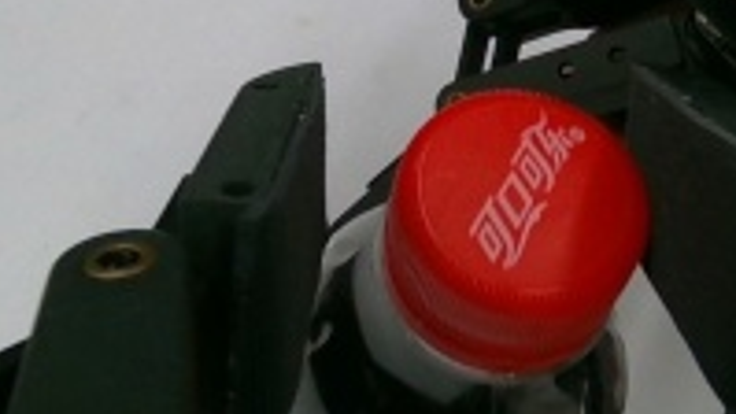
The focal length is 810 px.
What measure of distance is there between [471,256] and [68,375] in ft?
0.161

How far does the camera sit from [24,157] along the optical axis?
30.6 centimetres

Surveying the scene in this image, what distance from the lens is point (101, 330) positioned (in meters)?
0.065

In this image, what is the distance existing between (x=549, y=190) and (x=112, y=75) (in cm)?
26.8

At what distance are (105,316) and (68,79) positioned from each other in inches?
11.00

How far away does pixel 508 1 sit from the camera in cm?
16.5

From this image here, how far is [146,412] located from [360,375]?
0.071 meters

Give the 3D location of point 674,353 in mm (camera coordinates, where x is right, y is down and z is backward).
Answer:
(110, 52, -286)

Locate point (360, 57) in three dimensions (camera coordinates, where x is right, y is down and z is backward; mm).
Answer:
(-3, -63, -336)

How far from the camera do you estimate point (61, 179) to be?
0.303 m

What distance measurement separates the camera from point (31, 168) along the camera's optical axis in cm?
30.4

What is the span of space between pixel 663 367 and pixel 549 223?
0.213 metres

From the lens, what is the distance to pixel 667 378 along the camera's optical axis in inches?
11.08

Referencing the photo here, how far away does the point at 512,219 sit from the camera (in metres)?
0.098

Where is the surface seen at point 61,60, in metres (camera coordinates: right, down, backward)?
(-0.122, -0.059, -0.325)

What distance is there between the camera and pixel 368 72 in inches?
13.07

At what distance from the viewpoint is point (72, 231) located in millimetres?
294
